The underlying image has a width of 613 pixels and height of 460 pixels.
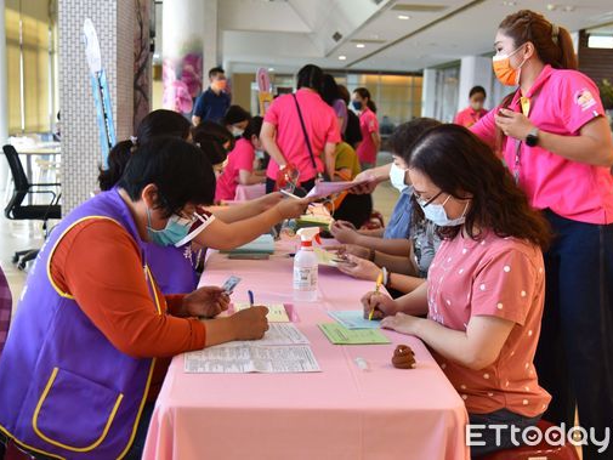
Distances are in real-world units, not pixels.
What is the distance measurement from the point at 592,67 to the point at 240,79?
18.2 meters

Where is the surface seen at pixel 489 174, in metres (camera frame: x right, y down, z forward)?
(0.45, -0.14, 1.81)

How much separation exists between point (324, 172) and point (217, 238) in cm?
271

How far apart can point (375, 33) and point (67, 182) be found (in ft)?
30.5

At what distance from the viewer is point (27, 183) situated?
647 cm

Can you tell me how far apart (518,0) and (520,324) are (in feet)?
25.4

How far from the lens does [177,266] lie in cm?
267

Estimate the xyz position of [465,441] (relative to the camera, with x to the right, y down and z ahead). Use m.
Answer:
(0.31, 0.41, 1.45)

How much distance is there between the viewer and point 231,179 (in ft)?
19.5

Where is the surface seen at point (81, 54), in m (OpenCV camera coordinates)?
(-1.41, -1.11, 4.70)

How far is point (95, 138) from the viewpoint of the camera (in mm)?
4754

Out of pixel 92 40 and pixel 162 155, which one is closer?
pixel 162 155

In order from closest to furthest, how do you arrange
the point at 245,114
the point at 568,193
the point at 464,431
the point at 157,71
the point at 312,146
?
the point at 464,431
the point at 568,193
the point at 312,146
the point at 245,114
the point at 157,71

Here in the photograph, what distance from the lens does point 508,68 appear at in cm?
244

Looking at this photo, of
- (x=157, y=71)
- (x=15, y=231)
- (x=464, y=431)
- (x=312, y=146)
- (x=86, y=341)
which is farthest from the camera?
(x=157, y=71)

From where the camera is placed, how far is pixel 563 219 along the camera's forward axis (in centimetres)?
229

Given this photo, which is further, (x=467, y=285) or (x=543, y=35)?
(x=543, y=35)

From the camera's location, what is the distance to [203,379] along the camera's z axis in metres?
1.55

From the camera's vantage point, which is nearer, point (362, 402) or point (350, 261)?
point (362, 402)

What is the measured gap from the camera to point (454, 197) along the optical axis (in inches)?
72.6

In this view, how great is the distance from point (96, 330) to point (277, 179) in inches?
125

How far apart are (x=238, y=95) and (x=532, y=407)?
2717cm

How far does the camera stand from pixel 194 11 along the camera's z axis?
11572 millimetres
